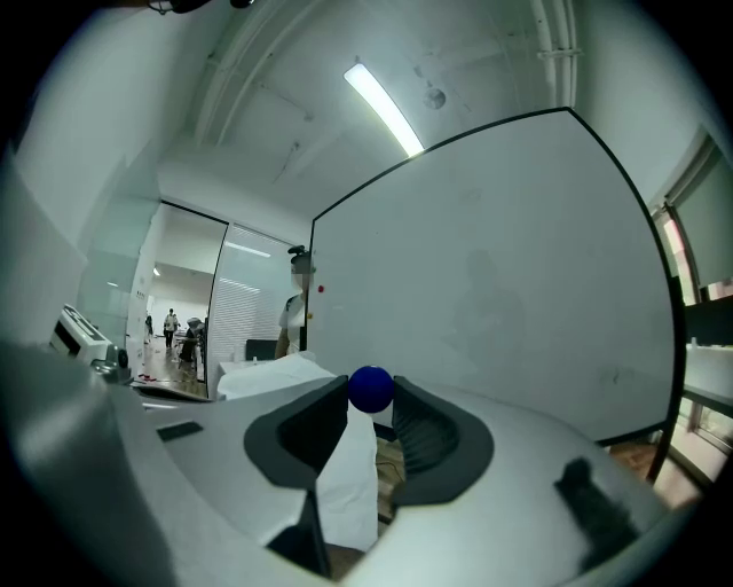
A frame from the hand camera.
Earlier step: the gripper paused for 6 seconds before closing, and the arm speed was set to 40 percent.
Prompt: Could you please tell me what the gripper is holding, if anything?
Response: The gripper is holding a dark blue ball between its two black fingers.

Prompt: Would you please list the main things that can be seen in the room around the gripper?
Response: There is a large whiteboard with a black frame, a ceiling light, a glass partition with blinds, a doorway, a white-covered surface and some people in the background.

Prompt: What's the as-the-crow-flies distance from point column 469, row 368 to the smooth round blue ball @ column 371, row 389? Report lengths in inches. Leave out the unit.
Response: 13.1

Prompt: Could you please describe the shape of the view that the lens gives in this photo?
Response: Wide, curved fisheye view

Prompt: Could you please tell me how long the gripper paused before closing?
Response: The gripper paused for 6 seconds before closing.

